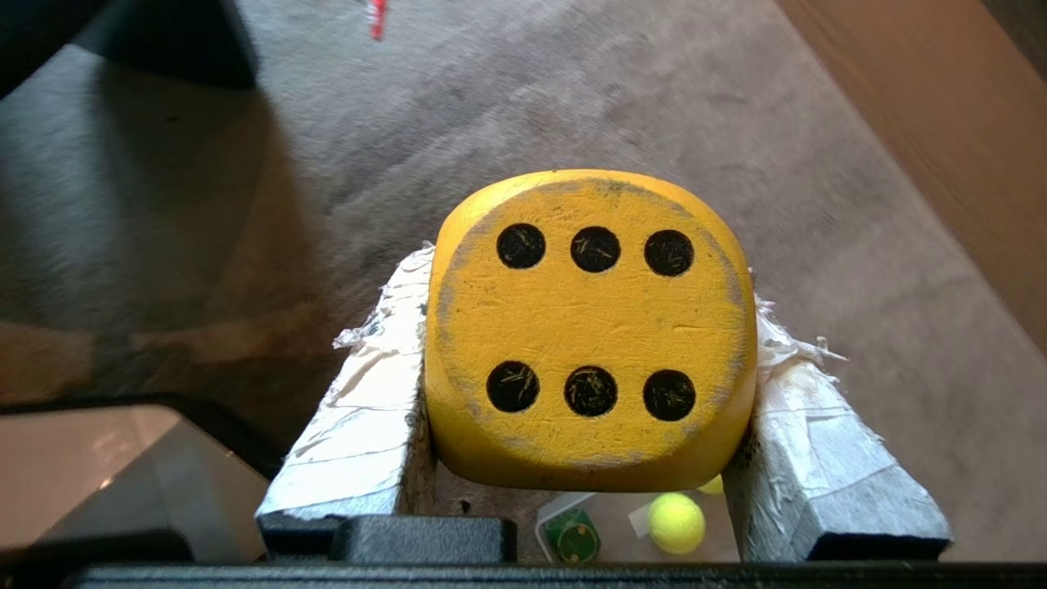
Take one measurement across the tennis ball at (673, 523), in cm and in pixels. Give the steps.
Real span ≈ 6.5 cm
Edge pixels: (649, 523), (705, 523)
Apparent span = 705 − 649 = 56 px
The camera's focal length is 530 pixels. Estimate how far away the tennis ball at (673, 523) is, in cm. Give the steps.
Distance = focal length × real span ÷ apparent span = 530 × 6.5 ÷ 56 = 61.5 cm
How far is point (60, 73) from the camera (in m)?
0.67
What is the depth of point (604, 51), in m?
0.75
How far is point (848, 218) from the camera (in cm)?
75.4
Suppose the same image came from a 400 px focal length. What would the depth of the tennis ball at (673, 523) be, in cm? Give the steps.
Distance = focal length × real span ÷ apparent span = 400 × 6.5 ÷ 56 = 46.4 cm
